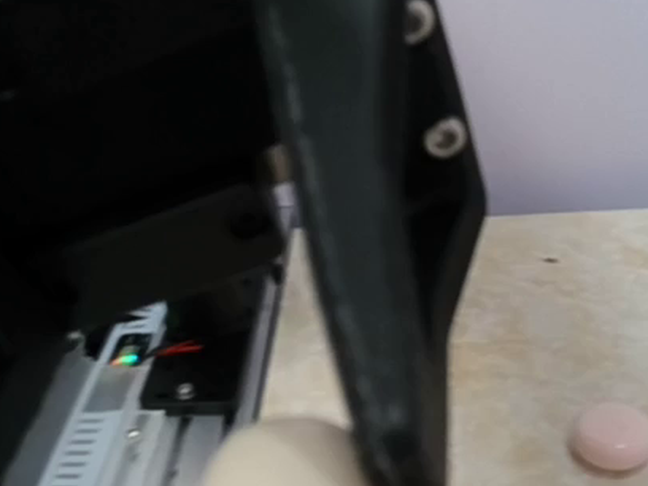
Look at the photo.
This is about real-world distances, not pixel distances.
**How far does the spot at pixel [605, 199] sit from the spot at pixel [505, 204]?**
I'd say 10.1 cm.

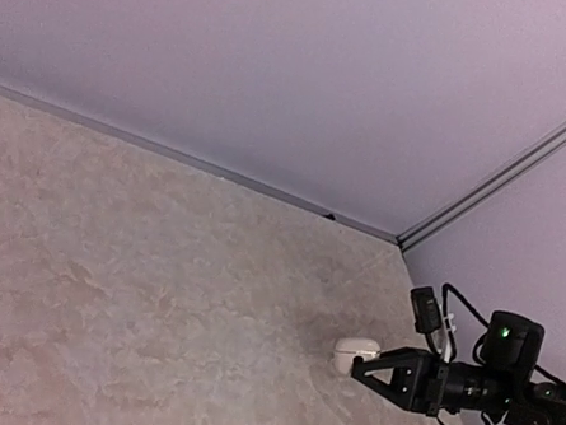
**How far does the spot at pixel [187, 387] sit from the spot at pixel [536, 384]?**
I'd say 38.6 cm.

